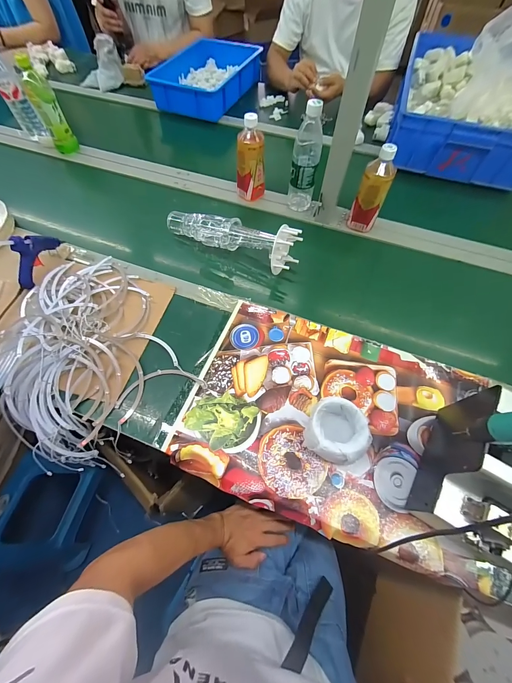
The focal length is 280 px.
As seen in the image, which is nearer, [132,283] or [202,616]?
[202,616]

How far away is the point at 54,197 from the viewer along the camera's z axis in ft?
4.240

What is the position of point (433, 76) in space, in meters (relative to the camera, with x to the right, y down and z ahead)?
(0.583, -0.866, 0.934)

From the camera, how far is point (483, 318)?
678 mm

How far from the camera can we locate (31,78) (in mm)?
725

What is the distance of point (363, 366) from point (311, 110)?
0.534m

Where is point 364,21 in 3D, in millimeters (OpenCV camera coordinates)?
(164, -480, 429)

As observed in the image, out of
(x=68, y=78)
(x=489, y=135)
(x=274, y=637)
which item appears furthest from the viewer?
(x=68, y=78)

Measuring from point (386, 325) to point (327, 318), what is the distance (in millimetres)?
164

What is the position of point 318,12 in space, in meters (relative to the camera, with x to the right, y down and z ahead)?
(0.214, -1.120, 0.972)

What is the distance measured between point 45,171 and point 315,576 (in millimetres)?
1648

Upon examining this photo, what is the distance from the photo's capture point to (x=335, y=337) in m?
0.567

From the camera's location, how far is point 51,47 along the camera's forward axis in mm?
1173

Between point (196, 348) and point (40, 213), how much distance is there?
4.816 ft

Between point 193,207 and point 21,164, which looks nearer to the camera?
point 193,207

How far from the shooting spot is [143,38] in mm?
1173

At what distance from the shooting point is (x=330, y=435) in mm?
460

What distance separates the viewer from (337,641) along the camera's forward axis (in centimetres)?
43.4

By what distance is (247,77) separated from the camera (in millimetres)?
1031

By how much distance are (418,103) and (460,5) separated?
123.5cm

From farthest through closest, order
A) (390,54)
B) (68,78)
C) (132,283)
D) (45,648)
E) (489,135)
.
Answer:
(68,78) > (390,54) > (489,135) > (132,283) > (45,648)

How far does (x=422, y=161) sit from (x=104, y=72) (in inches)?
46.30
